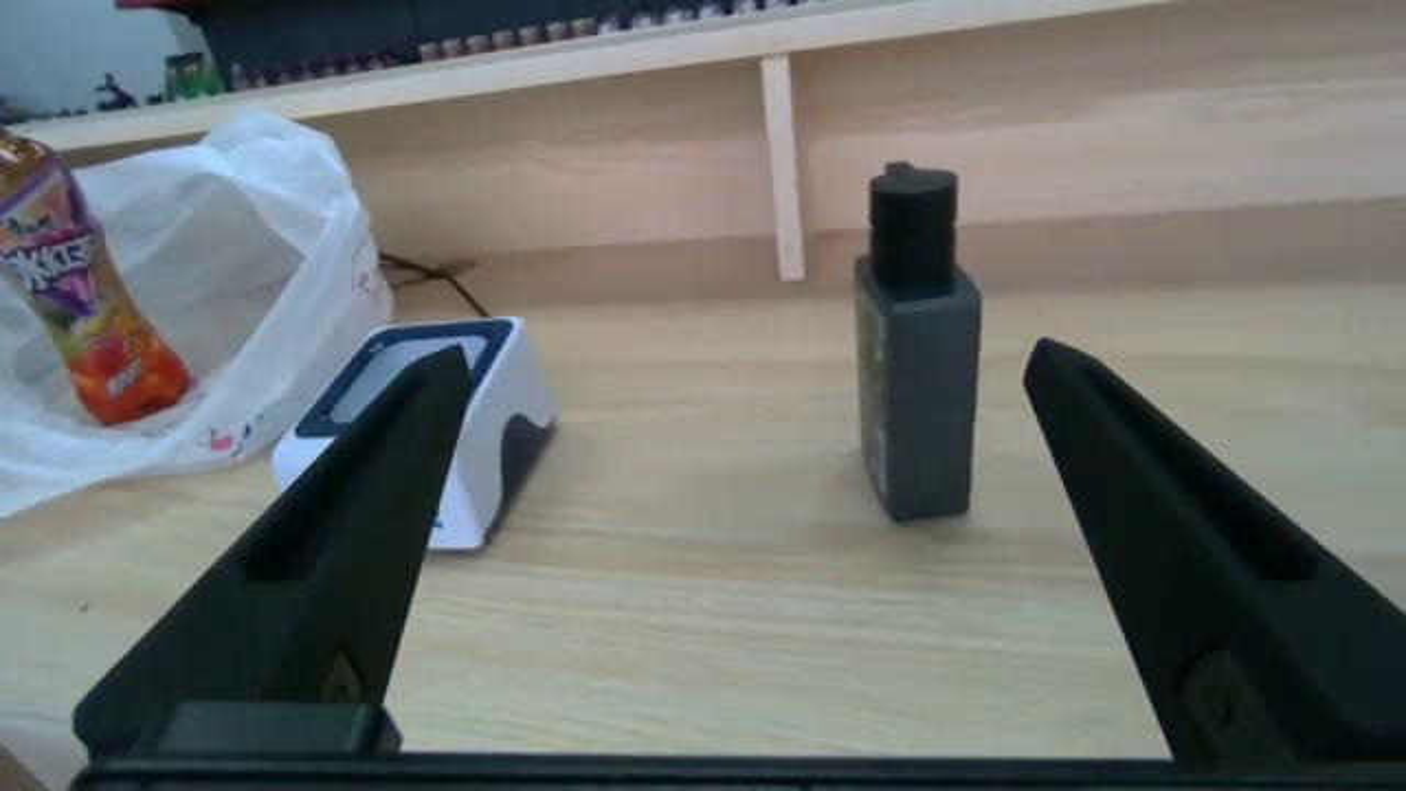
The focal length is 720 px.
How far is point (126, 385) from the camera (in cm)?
48.4
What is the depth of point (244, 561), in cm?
7.8
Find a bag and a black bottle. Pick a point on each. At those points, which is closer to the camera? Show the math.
Bag: pixel (231, 212), depth ≈ 55.4 cm
Black bottle: pixel (914, 293), depth ≈ 25.3 cm
Comparison: 25.3 < 55.4
Closer: black bottle
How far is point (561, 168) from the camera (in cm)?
63.2
